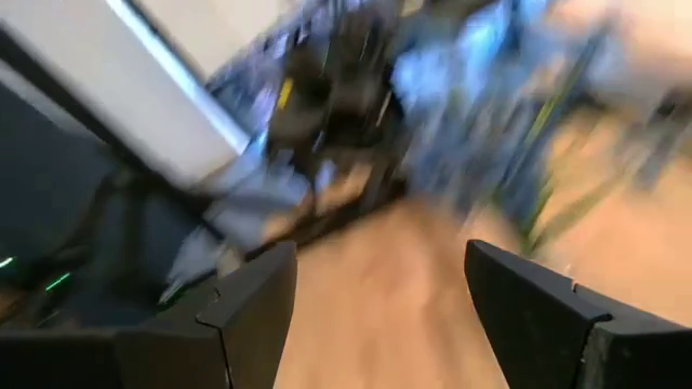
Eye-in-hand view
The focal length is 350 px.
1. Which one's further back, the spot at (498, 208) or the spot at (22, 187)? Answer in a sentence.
Depth comparison of the spot at (498, 208) and the spot at (22, 187): the farther is the spot at (22, 187).
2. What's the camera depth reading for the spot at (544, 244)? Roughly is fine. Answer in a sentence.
Relative to the camera, the spot at (544, 244) sits at a depth of 47 centimeters.
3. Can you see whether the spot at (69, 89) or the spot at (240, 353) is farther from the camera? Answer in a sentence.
Between the spot at (69, 89) and the spot at (240, 353), the one lying at greater depth is the spot at (69, 89).
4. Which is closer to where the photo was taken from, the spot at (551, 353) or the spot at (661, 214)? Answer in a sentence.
Weighing the spot at (551, 353) against the spot at (661, 214) for camera distance, the nearer is the spot at (551, 353).
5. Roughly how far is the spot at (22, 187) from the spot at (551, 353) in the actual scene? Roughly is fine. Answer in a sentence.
The estimated distance from the spot at (551, 353) to the spot at (22, 187) is 251 centimeters.
